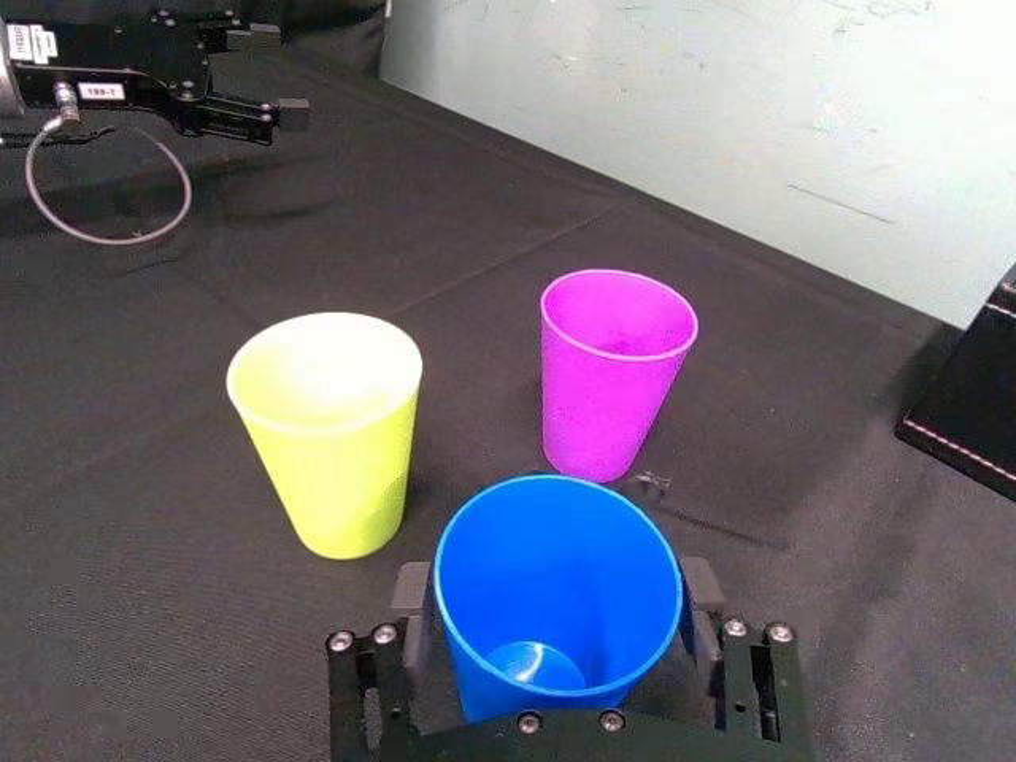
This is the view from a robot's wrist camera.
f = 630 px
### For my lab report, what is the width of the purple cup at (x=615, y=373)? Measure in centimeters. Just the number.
5.5

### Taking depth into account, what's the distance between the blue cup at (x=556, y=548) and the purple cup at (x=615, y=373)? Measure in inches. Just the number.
3.0

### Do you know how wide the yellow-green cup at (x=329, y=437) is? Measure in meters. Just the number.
0.059

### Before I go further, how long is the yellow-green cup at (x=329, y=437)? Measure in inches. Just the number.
3.6

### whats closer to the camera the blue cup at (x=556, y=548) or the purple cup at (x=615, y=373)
blue cup

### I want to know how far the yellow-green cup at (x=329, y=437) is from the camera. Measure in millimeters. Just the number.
189

